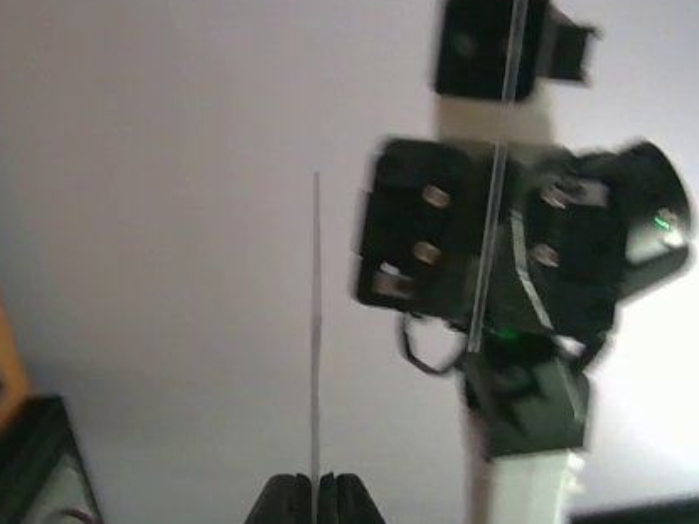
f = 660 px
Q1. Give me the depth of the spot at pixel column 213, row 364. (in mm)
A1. 734

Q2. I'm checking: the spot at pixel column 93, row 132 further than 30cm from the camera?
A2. yes

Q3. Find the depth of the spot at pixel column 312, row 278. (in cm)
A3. 71.2

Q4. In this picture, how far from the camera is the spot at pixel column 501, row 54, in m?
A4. 0.256

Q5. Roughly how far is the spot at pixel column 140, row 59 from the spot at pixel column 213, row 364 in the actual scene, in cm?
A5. 33.4

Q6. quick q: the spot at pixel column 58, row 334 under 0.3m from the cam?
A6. no

